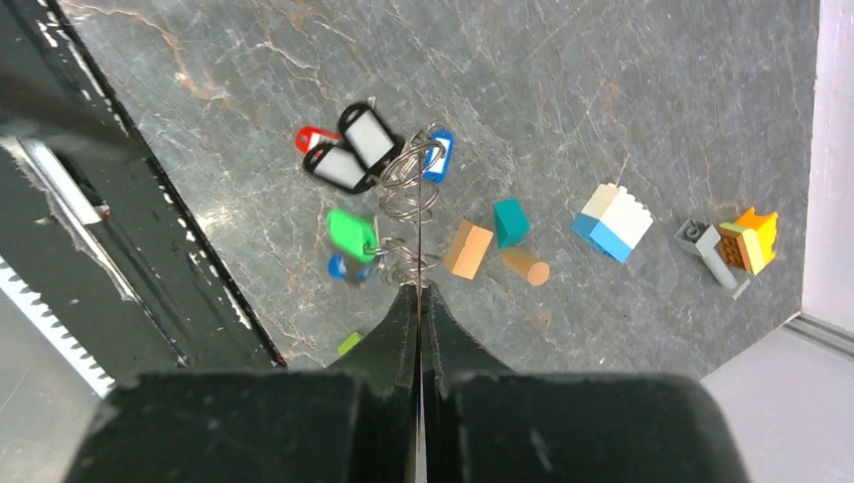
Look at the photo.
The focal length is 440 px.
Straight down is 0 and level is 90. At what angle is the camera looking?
28 degrees
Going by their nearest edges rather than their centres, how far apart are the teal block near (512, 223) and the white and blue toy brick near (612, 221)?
6.5 cm
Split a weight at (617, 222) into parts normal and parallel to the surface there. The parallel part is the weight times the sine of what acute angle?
3 degrees
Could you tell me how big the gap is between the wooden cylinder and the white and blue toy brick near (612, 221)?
6.2 cm
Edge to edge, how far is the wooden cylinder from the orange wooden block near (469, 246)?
3.8 cm
